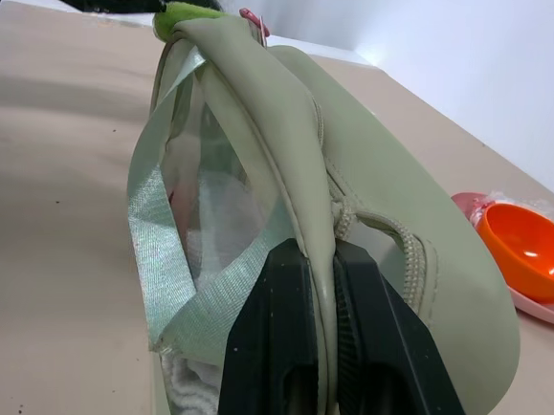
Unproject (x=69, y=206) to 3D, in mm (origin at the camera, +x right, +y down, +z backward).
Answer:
(-161, -1, -291)

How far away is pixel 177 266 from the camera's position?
0.515ft

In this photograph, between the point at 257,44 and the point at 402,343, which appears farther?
the point at 257,44

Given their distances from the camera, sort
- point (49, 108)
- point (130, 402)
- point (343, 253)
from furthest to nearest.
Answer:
point (49, 108), point (130, 402), point (343, 253)

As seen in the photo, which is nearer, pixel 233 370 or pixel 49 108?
pixel 233 370

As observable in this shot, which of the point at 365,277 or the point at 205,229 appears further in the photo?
the point at 205,229

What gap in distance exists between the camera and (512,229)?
1.370 feet

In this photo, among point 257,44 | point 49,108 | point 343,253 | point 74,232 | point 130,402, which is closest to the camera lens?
point 343,253

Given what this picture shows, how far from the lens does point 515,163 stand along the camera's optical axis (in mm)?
711

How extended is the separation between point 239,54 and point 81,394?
0.18 meters

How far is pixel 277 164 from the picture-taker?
0.327 ft

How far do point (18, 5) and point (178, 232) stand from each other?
0.65 meters

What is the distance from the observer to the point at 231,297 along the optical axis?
0.10 metres

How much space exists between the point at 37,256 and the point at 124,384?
111 millimetres

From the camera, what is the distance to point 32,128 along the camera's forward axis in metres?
0.36

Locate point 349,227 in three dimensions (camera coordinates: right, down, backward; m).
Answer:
(0.018, 0.005, -0.095)

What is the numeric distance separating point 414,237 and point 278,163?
39 millimetres

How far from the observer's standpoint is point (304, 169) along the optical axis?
9.7 cm

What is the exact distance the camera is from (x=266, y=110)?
11.0 cm

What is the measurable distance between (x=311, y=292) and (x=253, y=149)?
54mm

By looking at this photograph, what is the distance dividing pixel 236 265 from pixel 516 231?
420 millimetres

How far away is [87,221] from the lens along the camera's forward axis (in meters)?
0.28

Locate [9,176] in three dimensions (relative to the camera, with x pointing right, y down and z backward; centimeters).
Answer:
(-21.5, -2.5, -30.0)
